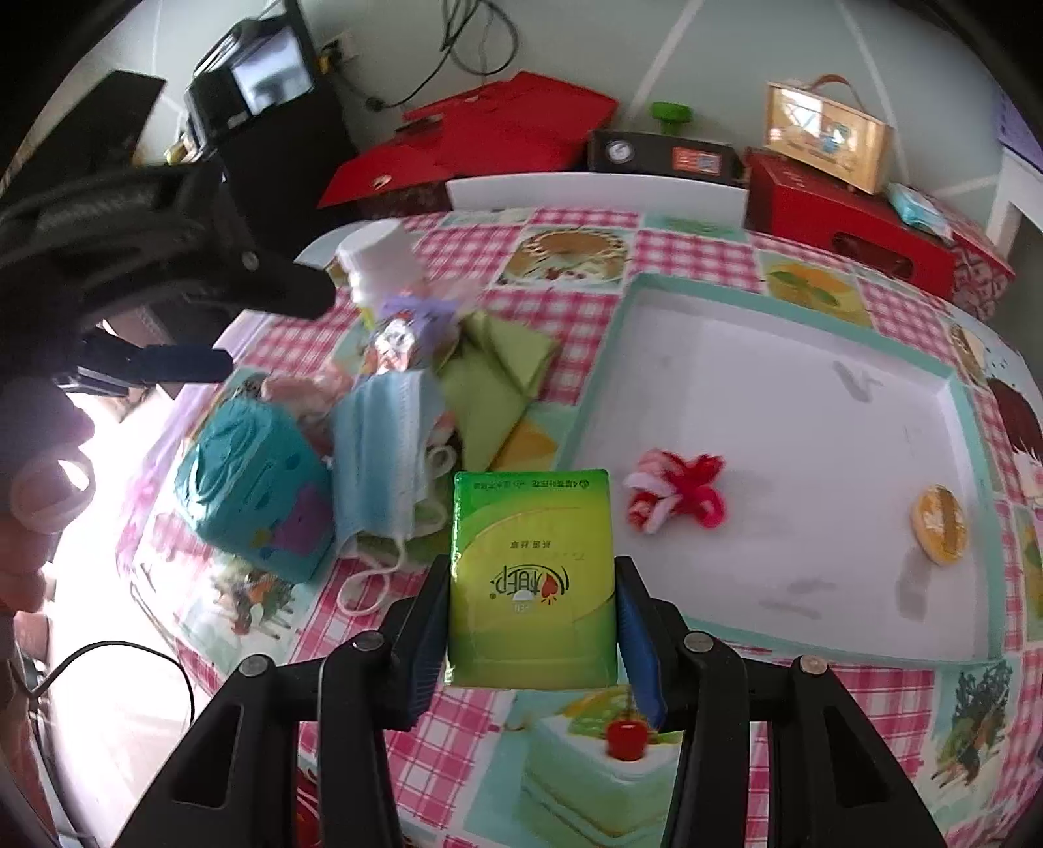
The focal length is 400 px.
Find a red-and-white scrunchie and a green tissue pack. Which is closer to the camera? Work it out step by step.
Red-and-white scrunchie: pixel (678, 499), depth ~ 17.7 cm
Green tissue pack: pixel (532, 575), depth ~ 10.1 cm
Compare the depths: 10.1 < 17.7
Closer: green tissue pack
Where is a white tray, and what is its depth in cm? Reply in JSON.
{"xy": [814, 417], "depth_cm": 20.7}
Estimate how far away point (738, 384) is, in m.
0.23
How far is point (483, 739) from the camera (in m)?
0.15
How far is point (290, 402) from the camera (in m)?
0.19
